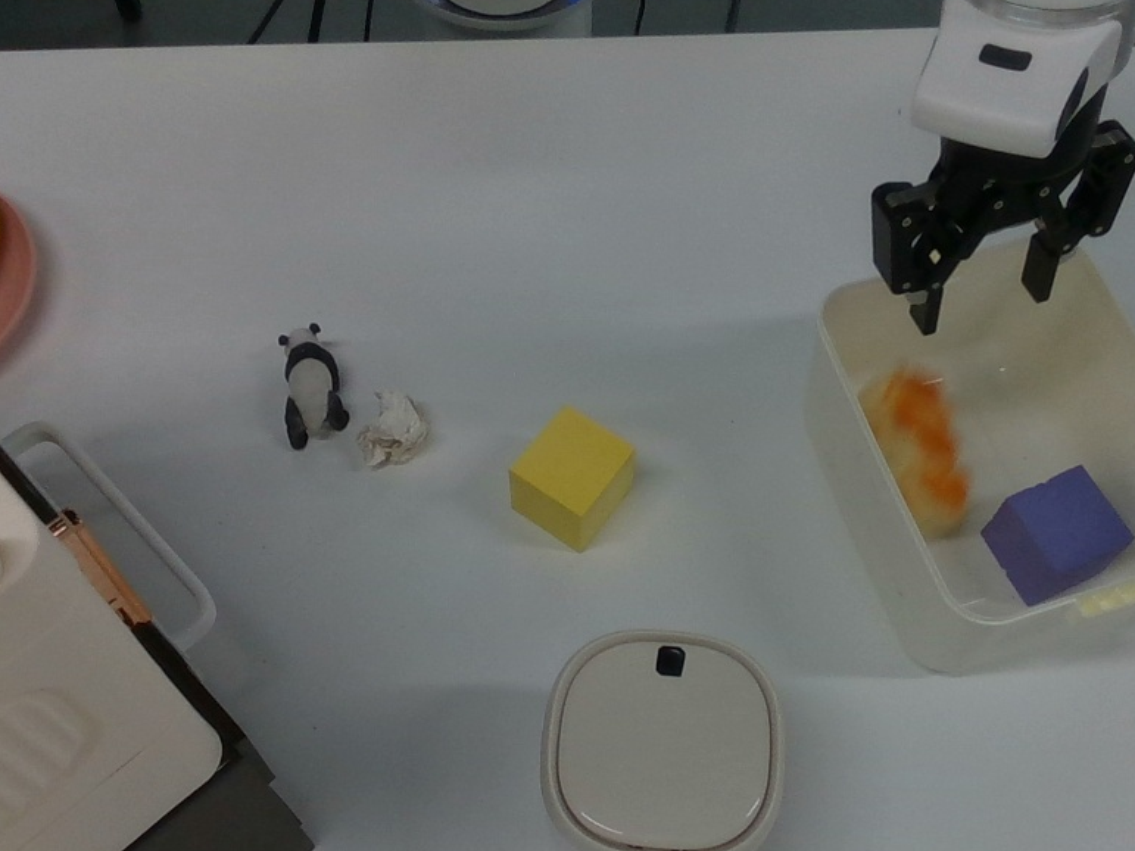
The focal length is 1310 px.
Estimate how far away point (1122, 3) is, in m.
0.56
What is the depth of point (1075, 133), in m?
0.63
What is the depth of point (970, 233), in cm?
68.9
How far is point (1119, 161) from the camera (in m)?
0.69
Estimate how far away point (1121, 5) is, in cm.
56.5
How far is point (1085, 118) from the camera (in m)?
0.62
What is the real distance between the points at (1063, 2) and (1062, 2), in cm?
0.1
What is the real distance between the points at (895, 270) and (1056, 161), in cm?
10.0
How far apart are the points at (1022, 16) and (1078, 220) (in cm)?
18.4
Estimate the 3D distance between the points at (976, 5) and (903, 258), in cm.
14.8
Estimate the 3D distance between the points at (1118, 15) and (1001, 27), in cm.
4.9
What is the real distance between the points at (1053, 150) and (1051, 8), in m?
0.09
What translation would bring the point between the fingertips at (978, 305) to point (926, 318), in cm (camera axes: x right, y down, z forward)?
-3.4, 1.0, -1.6
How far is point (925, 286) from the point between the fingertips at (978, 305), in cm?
6.3
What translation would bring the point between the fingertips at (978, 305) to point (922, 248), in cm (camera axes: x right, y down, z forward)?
-4.3, -2.5, -4.2
